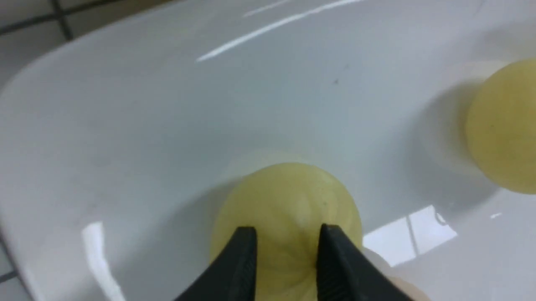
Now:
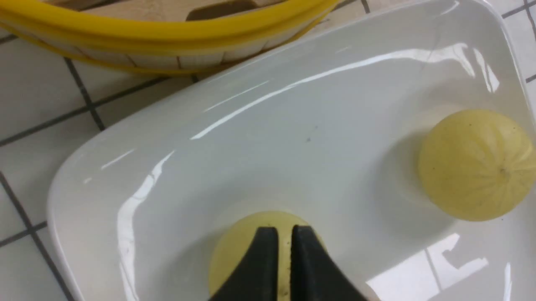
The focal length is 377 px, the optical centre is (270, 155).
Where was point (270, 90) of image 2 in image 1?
[296, 11]
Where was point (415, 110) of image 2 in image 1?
[468, 56]
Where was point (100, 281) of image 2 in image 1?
[66, 241]
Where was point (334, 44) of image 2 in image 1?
out of view
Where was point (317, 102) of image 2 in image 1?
[353, 33]
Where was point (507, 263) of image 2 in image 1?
out of view
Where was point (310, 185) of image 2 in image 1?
[335, 139]
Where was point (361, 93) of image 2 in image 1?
[407, 27]
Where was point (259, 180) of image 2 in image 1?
[274, 128]
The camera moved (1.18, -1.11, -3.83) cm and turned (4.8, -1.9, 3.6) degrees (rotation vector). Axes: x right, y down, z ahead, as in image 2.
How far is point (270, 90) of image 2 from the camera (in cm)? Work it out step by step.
Same point in image 1: (296, 11)
Lens distortion: small
With the camera's turn undone = (296, 11) rotated by (-4.8, 1.9, -3.6) degrees = (300, 44)
Disparity in y = 44 - 90 = -46 px
Pixels from centre = 44 - 155 = -111 px
Depth = (focal length · move down - pixels from centre · move ahead) / disparity = (377 · (-1.11) - (-111) · (-3.83)) / (-46) = (-418.47 - 425.13) / (-46) = -843.6 / (-46) = 18.3 cm
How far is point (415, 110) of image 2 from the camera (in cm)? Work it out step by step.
Same point in image 1: (468, 56)
Lens distortion: small
With the camera's turn undone = (468, 56) rotated by (-4.8, 1.9, -3.6) degrees = (474, 75)
Disparity in x = 474 - 415 = 59 px
Pixels from centre = 474 - 270 = 204 px
Depth = (focal length · move right - pixels from centre · move ahead) / disparity = (377 · 1.18 - 204 · (-3.83)) / 59 = (444.86 - (-781.32)) / 59 = 1226.18 / 59 = 20.8 cm
